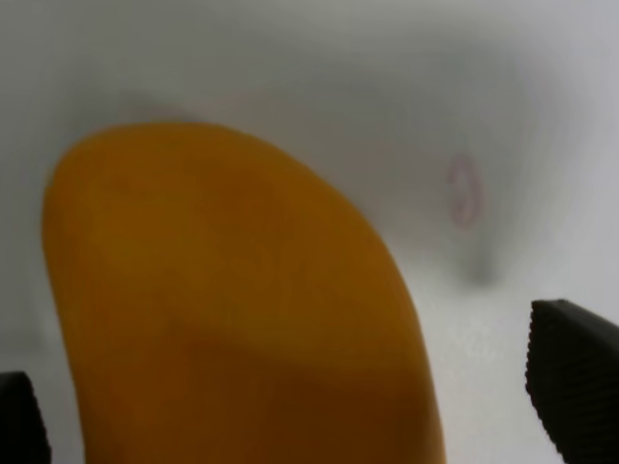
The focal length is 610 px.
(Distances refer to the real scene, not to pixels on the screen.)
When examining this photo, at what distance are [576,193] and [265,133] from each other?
0.235 ft

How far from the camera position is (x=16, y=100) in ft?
0.443

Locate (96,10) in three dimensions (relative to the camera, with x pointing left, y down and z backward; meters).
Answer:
(0.046, -0.047, -0.132)

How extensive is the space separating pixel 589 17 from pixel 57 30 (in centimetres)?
11.4

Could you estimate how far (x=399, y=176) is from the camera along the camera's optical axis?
0.138 meters

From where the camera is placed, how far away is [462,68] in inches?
5.29

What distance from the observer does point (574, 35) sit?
0.434 feet

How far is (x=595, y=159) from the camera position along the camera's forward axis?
0.138 meters

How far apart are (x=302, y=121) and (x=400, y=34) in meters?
0.028

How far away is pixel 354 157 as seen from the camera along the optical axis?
0.137 m

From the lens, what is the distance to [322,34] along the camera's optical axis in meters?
0.132

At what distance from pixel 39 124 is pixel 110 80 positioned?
0.73 inches

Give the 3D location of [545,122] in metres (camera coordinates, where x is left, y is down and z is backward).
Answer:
(-0.052, -0.024, -0.136)

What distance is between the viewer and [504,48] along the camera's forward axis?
134mm

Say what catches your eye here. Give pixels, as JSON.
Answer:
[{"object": "fruit", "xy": [242, 316]}]
